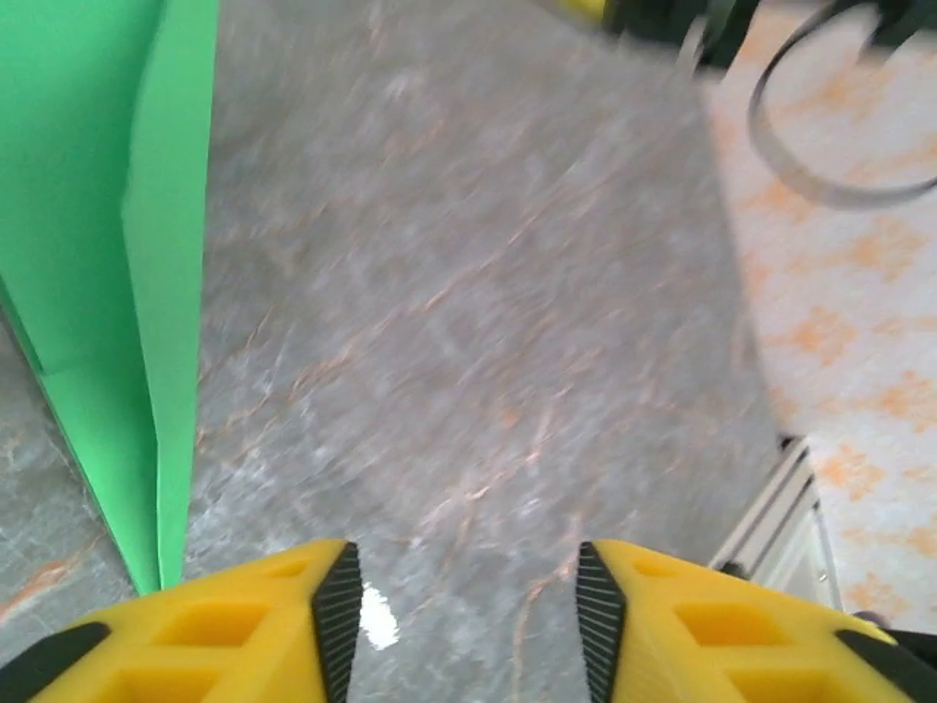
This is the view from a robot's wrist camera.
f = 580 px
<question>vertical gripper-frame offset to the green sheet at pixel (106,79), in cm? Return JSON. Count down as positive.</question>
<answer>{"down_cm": -7.1}</answer>
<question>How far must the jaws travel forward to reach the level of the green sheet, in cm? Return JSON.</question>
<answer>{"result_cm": 11.4}</answer>
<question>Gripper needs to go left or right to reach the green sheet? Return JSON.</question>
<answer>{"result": "left"}</answer>
